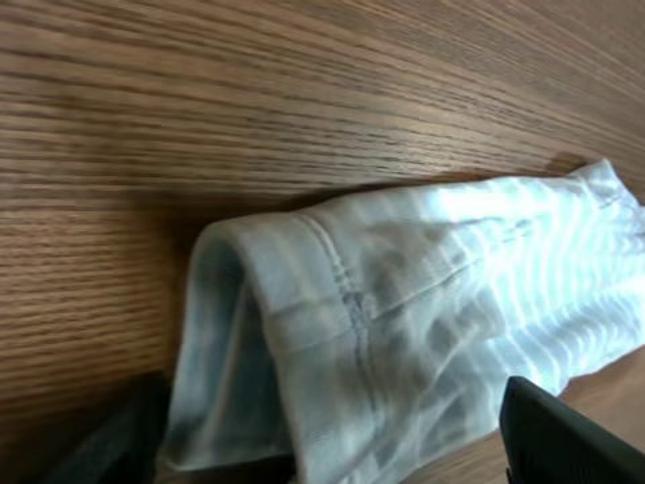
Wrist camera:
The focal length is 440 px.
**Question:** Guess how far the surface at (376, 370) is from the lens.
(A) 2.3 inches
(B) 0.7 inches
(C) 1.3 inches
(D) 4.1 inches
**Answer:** (D) 4.1 inches

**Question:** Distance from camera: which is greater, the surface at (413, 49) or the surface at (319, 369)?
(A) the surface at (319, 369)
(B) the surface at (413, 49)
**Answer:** (B) the surface at (413, 49)

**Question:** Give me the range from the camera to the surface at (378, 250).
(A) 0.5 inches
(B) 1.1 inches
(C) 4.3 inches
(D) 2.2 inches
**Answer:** (C) 4.3 inches

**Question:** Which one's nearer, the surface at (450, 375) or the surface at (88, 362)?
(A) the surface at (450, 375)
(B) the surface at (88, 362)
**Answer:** (B) the surface at (88, 362)

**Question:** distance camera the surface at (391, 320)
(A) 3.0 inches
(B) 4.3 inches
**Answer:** (B) 4.3 inches

